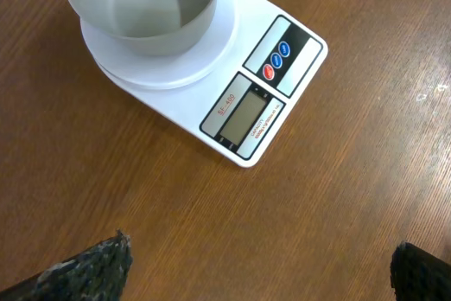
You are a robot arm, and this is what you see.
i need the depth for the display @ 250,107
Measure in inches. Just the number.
10.6
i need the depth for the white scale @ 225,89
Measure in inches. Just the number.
10.5
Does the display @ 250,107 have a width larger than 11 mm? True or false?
true
